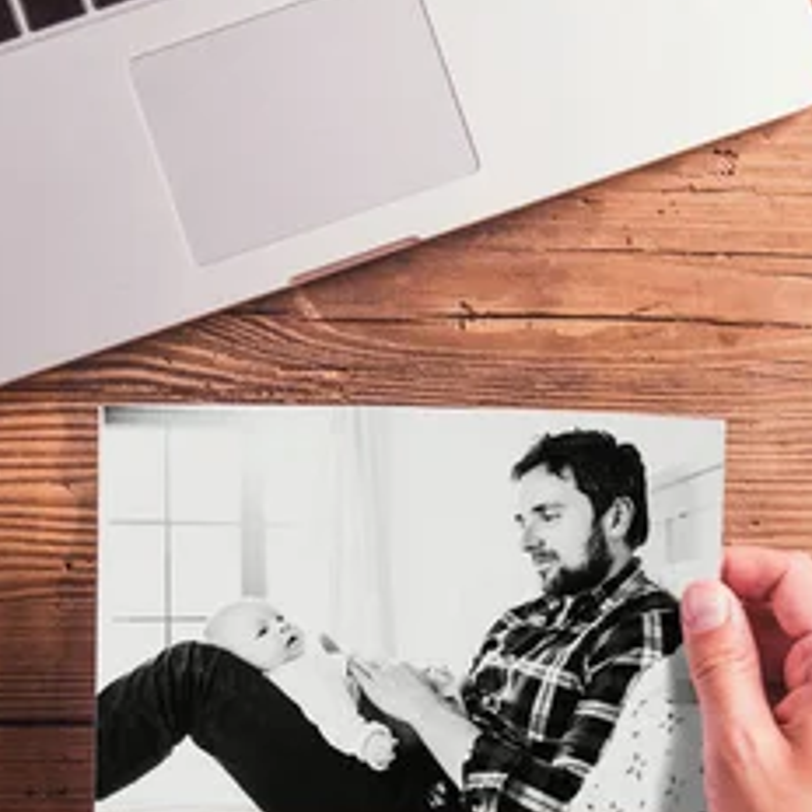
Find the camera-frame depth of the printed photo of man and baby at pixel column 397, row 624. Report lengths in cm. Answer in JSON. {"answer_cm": 89.9}
